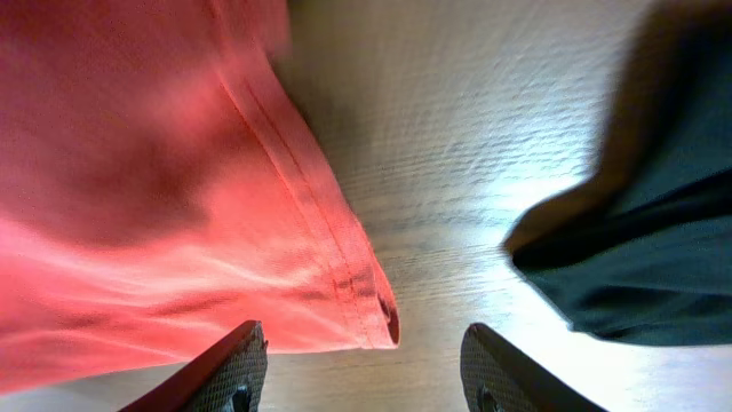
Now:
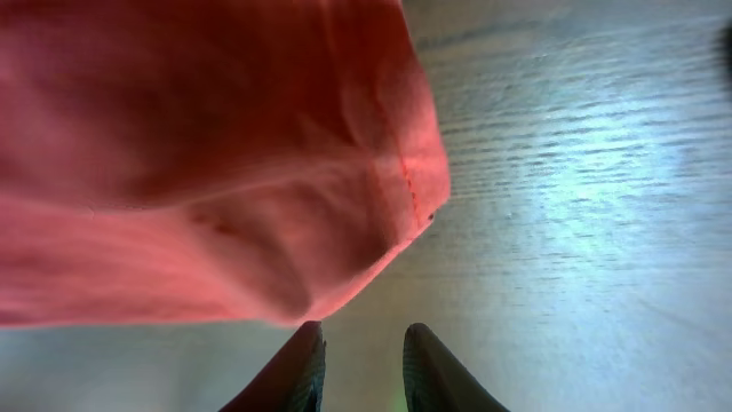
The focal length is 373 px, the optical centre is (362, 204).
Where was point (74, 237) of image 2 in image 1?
[129, 360]
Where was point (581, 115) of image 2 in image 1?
[442, 280]
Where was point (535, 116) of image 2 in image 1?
[418, 281]
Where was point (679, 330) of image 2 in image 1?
hidden
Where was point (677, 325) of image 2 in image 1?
hidden
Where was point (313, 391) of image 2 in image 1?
on the gripper
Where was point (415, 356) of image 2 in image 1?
on the gripper
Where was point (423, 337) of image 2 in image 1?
on the gripper
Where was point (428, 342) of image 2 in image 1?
on the gripper
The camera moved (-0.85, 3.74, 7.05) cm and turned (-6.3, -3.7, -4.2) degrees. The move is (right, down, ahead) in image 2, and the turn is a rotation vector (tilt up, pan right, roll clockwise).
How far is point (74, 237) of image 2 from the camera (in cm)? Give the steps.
Same point in image 1: (129, 360)
Lens distortion: small
With the camera's turn undone = (129, 360) rotated by (6.3, 3.7, 4.2) degrees = (160, 294)
Parallax in x = 160 − 74 = 86 px
Pixels from centre = 160 − 362 = -202 px
Depth = (focal length × move right − pixels from centre × move ahead) ÷ parallax = (373 × (-0.85) − (-202) × 7.05) ÷ 86 = (-317.05 − (-1424.1)) ÷ 86 = 1107.05 ÷ 86 = 12.9 cm
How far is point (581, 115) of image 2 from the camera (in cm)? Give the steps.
Same point in image 1: (442, 280)
Lens distortion: small
With the camera's turn undone = (442, 280) rotated by (6.3, 3.7, 4.2) degrees = (462, 245)
Parallax in y = 245 − 115 = 130 px
Pixels from centre = 245 − 204 = 41 px
Depth = (focal length × move down − pixels from centre × move ahead) ÷ parallax = (373 × 3.74 − 41 × 7.05) ÷ 130 = (1395.02 − 289.05) ÷ 130 = 1105.97 ÷ 130 = 8.5 cm
